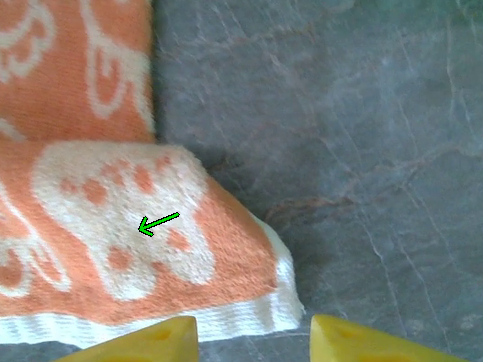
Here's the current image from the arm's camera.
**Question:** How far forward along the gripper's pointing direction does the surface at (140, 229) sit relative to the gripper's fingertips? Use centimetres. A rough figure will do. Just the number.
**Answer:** 3

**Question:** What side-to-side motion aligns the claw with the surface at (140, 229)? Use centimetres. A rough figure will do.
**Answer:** left 4

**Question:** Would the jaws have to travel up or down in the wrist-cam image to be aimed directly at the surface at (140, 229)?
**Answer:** up

